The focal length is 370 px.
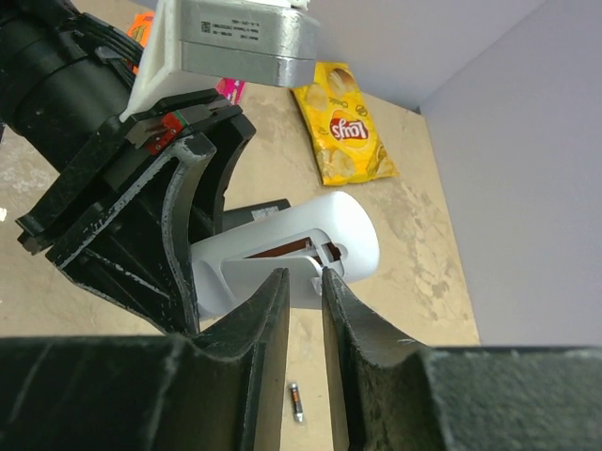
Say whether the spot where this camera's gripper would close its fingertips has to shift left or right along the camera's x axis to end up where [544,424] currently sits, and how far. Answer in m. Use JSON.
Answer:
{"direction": "right", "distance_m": 0.020}

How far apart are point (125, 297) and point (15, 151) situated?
12.09 inches

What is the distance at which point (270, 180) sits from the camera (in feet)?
1.760

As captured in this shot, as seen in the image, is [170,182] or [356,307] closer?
[356,307]

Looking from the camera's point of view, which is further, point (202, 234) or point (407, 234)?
point (407, 234)

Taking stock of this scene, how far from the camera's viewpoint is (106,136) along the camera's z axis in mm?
139

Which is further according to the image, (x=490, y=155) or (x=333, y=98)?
(x=490, y=155)

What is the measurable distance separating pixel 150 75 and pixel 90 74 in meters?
0.051

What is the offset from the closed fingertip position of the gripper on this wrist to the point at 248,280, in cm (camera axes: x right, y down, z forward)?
(-2.8, 0.6, 3.3)

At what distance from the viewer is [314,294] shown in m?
0.156

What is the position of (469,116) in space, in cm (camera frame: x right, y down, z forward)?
(32.1, -22.9, 73.1)

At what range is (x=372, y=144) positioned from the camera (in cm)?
64.7

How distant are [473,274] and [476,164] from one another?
0.688 feet

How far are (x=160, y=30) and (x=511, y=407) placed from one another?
0.134m

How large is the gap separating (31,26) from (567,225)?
65.8 centimetres

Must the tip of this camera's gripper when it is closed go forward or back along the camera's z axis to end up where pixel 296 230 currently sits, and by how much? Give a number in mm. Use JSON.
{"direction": "forward", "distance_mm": 21}

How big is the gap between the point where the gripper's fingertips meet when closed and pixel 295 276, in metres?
0.014

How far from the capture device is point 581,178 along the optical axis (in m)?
0.551

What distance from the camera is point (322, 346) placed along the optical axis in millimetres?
481

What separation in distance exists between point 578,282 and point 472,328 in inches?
7.19

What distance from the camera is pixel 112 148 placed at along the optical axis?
140mm

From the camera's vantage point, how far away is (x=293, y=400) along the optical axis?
16.91 inches

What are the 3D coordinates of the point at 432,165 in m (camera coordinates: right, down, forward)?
(0.258, -0.136, 0.769)

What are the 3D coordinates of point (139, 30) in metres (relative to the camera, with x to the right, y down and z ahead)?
(-0.220, -0.262, 0.477)

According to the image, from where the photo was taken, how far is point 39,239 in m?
0.164

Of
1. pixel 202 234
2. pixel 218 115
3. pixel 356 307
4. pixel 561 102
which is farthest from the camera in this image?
pixel 561 102

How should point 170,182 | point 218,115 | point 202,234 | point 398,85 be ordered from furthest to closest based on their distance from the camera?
point 398,85
point 202,234
point 218,115
point 170,182
